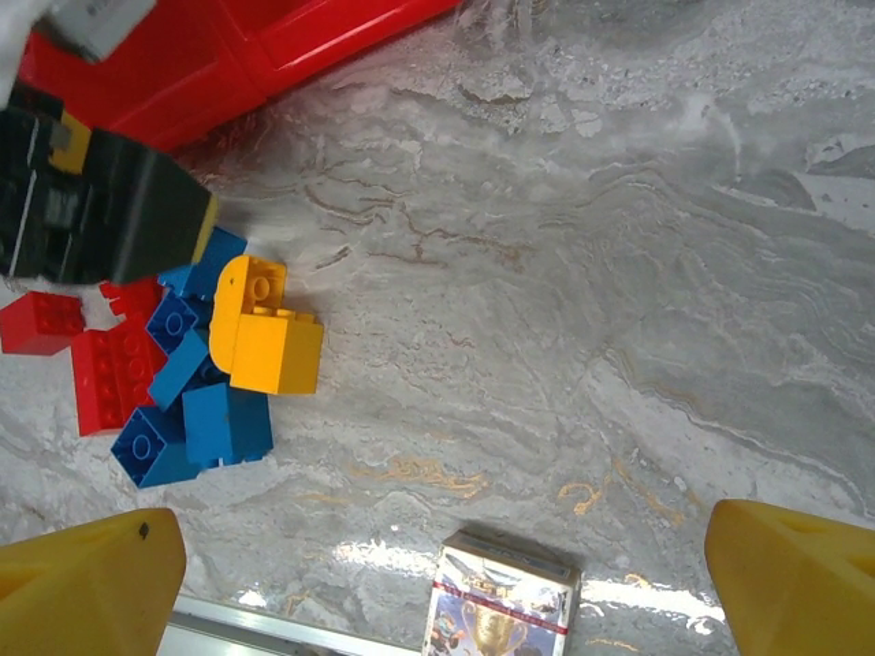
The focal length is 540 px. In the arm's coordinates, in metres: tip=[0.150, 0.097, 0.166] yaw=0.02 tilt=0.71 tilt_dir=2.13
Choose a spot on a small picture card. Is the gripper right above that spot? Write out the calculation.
Small picture card: at (498, 600)
Spot straight below the gripper: (586, 455)
Offset right in the image ~ -0.036 m
Offset up in the image ~ -0.059 m
Image right, in the arm's axes = (cos(yaw), sin(yaw)) = (cos(0.02), sin(0.02)) = (1.000, 0.020)
Image up, in the arm's axes = (-sin(yaw), cos(yaw)) = (-0.020, 1.000)
Move = offset right * image right + offset up * image up = -0.036 * (1.000, 0.020) + (-0.059) * (-0.020, 1.000) = (-0.035, -0.060) m
Target = tip + move = (0.150, 0.097) + (-0.035, -0.060) = (0.115, 0.037) m
Distance to move = sqrt((-0.035)**2 + (-0.060)**2) = 0.069 m
Lined up (within 0.02 m)? 0.069 >= 0.02, so no
